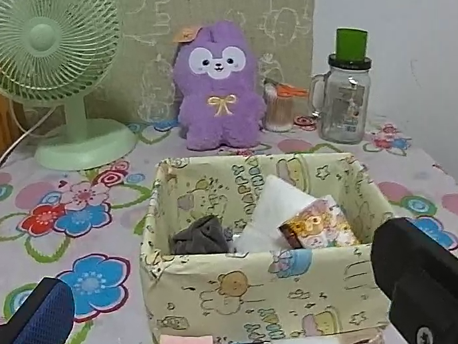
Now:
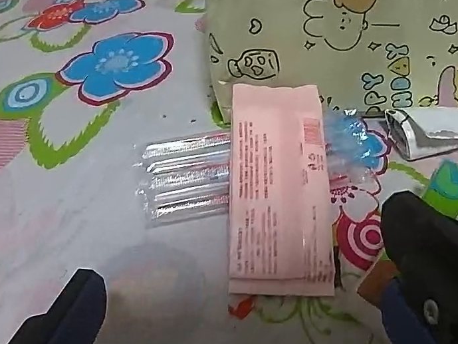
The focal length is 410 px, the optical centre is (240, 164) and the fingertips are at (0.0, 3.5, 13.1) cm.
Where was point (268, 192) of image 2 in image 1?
out of view
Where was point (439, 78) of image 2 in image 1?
[301, 321]
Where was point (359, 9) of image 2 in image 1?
[236, 295]
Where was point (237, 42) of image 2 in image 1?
[161, 313]
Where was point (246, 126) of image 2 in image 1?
out of view
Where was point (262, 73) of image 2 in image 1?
[178, 327]
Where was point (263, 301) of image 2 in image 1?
out of view
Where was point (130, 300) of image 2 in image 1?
out of view
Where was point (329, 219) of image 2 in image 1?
out of view
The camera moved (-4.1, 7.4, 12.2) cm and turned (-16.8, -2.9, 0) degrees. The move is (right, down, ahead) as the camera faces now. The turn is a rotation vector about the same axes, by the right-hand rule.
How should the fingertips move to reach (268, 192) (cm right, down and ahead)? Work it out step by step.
Same point in image 1: out of view, so can't triangulate
Depth by eye ~ 15.4 cm
Right of the camera = (x - centre x) * depth / focal length = (268 - 240) * 15.4 / 410 = 1.1 cm
Down from the camera = (y - centre y) * depth / focal length = (192 - 164) * 15.4 / 410 = 1.1 cm
From the fingertips = (right, down, depth) - fingertips = (1.1, 1.1, 15.4) - (0.0, 3.5, 13.1) = (1.1, -2.4, 2.3) cm
Between the fingers? no
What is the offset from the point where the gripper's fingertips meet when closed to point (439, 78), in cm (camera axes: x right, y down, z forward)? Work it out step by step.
Same point in image 1: (301, 321)
Lens distortion: too large to triangulate
Depth by eye ~ 19.1 cm
Right of the camera ~ 10.2 cm
Down from the camera ~ -4.5 cm
From the fingertips = (right, down, depth) - fingertips = (10.2, -4.5, 19.1) - (0.0, 3.5, 13.1) = (10.2, -8.0, 6.0) cm
Between the fingers? no
